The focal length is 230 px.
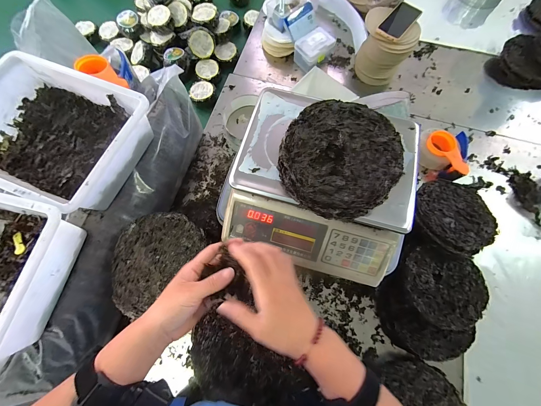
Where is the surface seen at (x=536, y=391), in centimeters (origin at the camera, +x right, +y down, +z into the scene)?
(67.3, 47.9, 58.4)

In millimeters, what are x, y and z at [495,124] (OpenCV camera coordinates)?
(746, -259, 762)

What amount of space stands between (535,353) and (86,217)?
45.56 inches

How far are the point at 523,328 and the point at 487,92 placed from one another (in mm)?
744

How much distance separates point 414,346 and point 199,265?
1.858 feet

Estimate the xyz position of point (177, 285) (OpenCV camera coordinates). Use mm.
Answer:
(-117, 103, 290)

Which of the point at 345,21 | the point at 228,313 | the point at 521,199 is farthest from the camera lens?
the point at 345,21

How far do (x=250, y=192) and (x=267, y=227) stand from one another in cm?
7.8

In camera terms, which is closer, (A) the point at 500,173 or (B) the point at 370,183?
(B) the point at 370,183

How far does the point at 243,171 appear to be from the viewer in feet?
1.35

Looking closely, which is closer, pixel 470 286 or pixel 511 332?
pixel 470 286

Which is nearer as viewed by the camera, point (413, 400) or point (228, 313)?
point (228, 313)

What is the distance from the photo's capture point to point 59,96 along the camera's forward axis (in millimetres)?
566

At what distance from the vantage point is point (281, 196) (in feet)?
1.36

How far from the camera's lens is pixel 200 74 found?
1.56 m

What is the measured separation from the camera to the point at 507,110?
774mm

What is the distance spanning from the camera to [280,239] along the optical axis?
45.4 centimetres

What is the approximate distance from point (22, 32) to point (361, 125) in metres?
0.93

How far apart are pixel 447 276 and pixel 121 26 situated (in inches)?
90.44

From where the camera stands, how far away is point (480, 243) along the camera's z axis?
0.56 metres

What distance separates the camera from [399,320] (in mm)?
571

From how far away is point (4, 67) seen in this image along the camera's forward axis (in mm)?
507

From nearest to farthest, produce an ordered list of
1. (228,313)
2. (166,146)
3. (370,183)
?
(228,313), (370,183), (166,146)
